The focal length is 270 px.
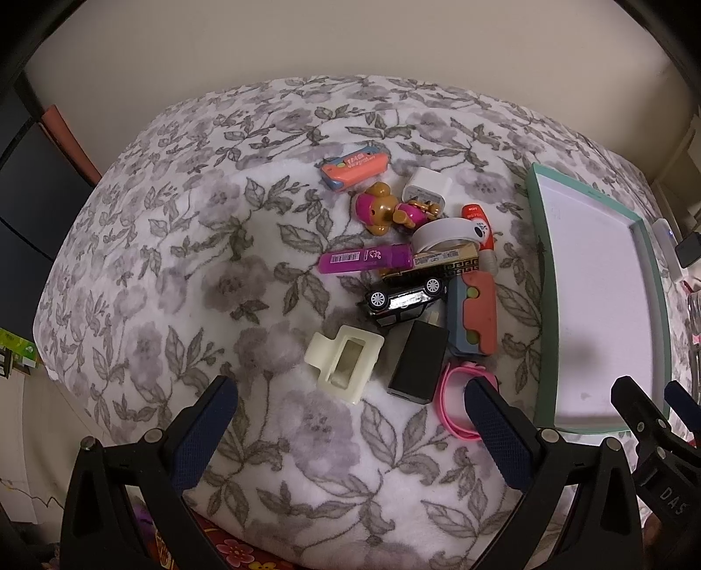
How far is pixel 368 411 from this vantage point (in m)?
0.192

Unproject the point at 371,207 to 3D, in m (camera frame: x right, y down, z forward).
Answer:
(0.019, -0.080, 0.222)

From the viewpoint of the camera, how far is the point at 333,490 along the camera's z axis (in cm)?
17.0

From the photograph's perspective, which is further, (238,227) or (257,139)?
(257,139)

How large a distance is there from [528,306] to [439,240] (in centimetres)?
11.1

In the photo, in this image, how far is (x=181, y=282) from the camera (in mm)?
248

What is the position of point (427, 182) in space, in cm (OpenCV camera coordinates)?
(7.5, -11.4, 23.2)

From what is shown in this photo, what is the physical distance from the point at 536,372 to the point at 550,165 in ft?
0.990

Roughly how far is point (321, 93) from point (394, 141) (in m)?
0.210

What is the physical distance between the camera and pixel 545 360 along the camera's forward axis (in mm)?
180

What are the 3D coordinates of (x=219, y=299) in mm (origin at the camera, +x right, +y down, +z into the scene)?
(-124, -1, 236)

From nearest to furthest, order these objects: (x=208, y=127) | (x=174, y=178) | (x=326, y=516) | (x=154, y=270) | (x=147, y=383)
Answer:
(x=326, y=516)
(x=147, y=383)
(x=154, y=270)
(x=174, y=178)
(x=208, y=127)

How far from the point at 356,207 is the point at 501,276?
14.9 cm

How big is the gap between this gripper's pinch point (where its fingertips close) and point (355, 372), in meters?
0.048

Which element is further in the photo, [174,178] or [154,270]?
[174,178]

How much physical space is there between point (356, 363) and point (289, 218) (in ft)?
0.546

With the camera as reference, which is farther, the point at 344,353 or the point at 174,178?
the point at 174,178

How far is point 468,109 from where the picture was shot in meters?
0.325

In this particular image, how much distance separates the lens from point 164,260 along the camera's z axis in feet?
0.863

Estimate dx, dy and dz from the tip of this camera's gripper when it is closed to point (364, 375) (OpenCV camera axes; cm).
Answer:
(1.0, 1.4, 4.4)

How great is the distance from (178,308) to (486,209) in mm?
341

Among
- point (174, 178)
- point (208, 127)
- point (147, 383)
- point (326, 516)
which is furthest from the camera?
point (208, 127)

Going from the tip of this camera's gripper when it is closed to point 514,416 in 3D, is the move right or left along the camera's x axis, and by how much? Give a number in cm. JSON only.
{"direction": "right", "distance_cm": 5.8}

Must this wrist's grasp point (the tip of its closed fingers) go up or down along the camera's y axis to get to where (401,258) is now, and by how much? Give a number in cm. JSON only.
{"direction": "up", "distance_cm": 6.7}

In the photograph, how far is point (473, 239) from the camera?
19.2 centimetres

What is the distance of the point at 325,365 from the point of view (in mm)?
187

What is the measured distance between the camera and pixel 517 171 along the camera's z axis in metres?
0.270
